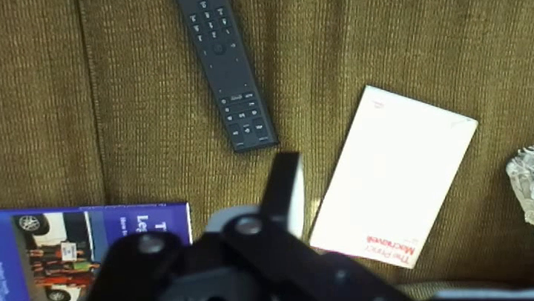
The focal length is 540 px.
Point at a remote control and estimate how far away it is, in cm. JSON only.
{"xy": [225, 64], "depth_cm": 51.3}
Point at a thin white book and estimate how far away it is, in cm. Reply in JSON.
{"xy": [394, 175], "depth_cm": 58.1}
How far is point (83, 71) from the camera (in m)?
0.535
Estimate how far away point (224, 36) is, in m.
0.502
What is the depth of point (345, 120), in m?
0.555
